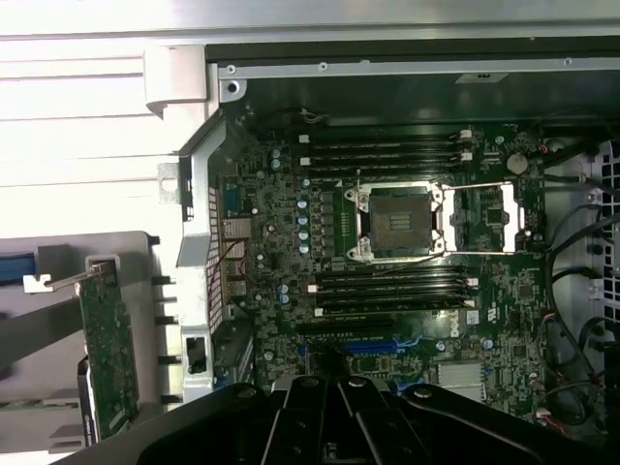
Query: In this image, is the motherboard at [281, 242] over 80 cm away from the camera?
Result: no
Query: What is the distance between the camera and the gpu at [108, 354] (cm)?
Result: The gpu at [108, 354] appears at a camera distance of 31.5 cm.
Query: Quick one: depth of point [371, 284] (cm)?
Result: Point [371, 284] has a depth from the camera of 35.9 cm.
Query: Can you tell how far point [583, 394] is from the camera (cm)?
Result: The distance from the camera to point [583, 394] is 35.9 cm.
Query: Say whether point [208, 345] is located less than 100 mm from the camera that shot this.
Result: no
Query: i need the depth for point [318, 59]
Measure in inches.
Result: The camera is separated from point [318, 59] by 8.1 in.
